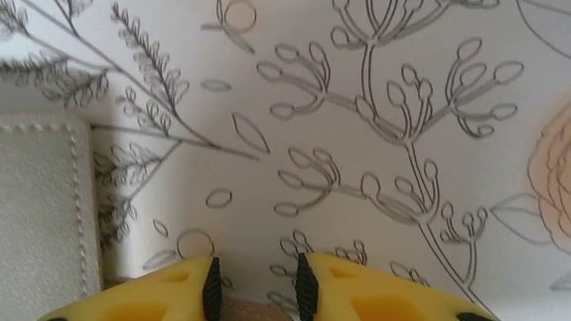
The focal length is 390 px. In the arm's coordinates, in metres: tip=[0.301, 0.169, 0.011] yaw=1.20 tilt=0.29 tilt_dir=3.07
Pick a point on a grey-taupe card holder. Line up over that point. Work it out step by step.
Grey-taupe card holder: pixel (18, 241)
Spot straight below the gripper: (261, 271)
Error right in the image ≈ -0.061 m
Error up in the image ≈ 0.007 m
Image right, in the arm's axes = (cos(yaw), sin(yaw)) = (cos(1.20), sin(1.20)) = (0.362, 0.932)
Image up, in the arm's axes = (-sin(yaw), cos(yaw)) = (-0.932, 0.362)
Move = error right · image right + error up · image up = -0.061 · (0.362, 0.932) + 0.007 · (-0.932, 0.362) = (-0.029, -0.054) m
Goal = tip + move = (0.301, 0.169) + (-0.029, -0.054) = (0.272, 0.115) m
Distance to move = √((-0.029)² + (-0.054)²) = 0.061 m
Lined up already (within 0.02 m)? 0.061 ≥ 0.02, so no
